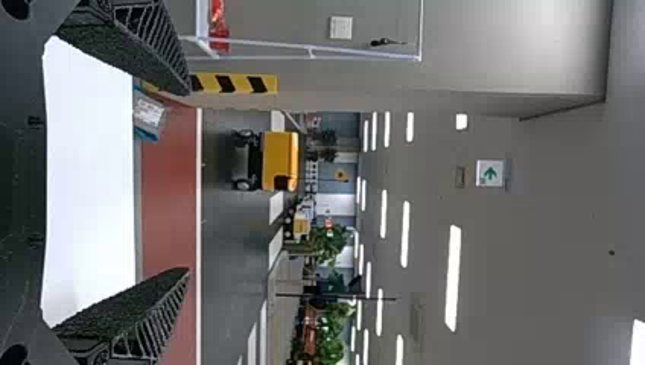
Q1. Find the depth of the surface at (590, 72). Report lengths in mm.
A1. 1868 millimetres.

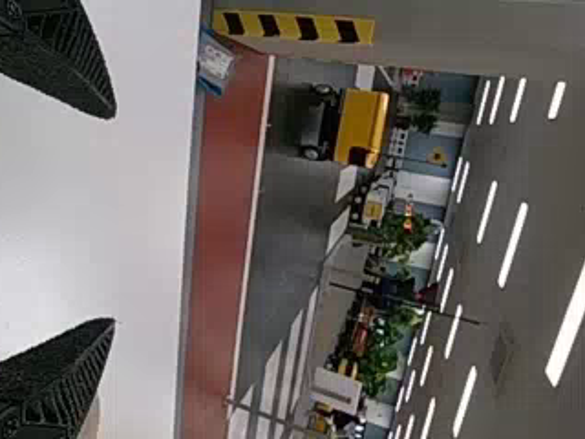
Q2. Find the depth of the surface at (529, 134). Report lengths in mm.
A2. 6477 millimetres.

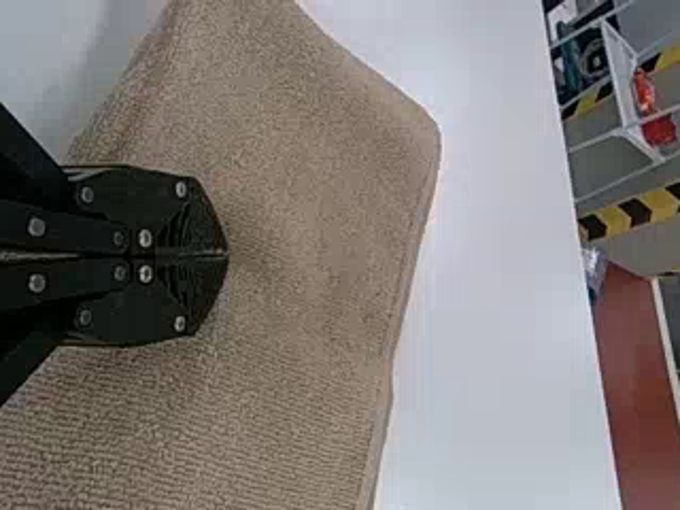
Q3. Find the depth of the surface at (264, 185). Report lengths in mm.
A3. 238 millimetres.

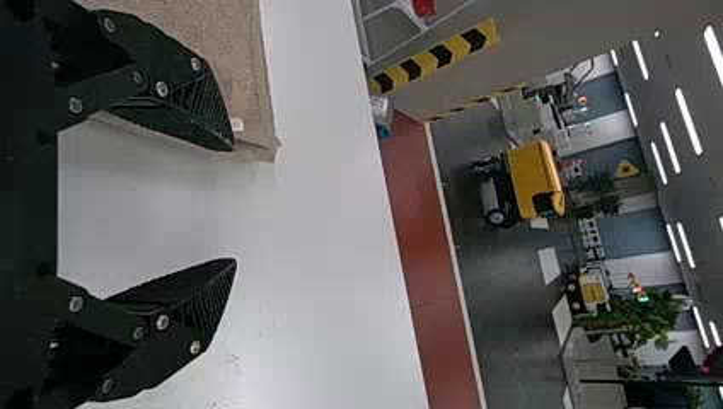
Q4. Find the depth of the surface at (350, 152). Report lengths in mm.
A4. 444 millimetres.

